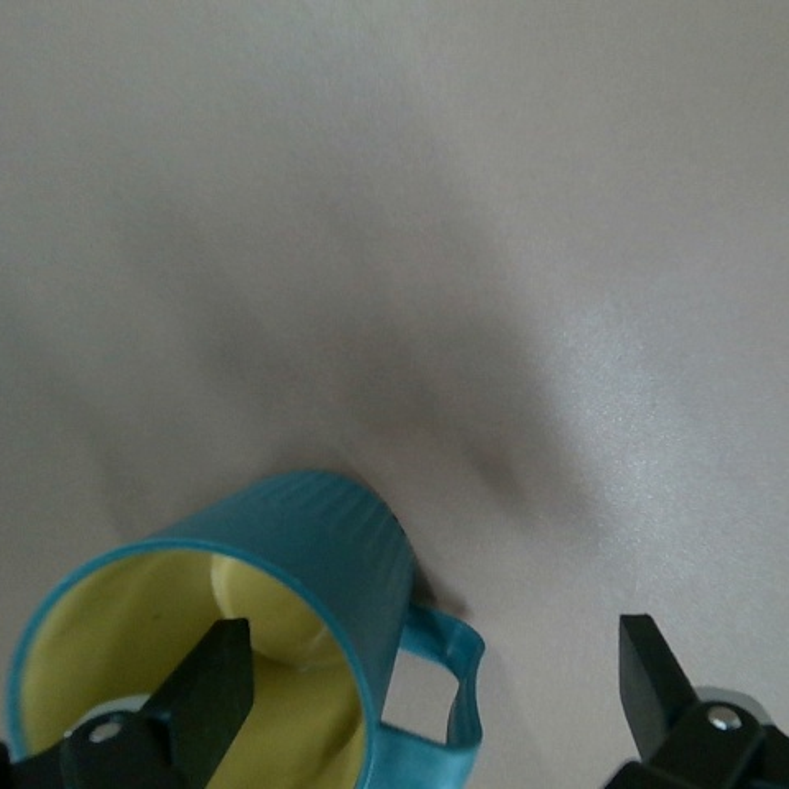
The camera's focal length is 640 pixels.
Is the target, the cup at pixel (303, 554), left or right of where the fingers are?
left

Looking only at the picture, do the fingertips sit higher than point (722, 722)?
yes

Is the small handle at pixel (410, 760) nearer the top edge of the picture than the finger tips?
no

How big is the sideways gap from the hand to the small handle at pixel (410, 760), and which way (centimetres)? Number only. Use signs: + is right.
-0.7

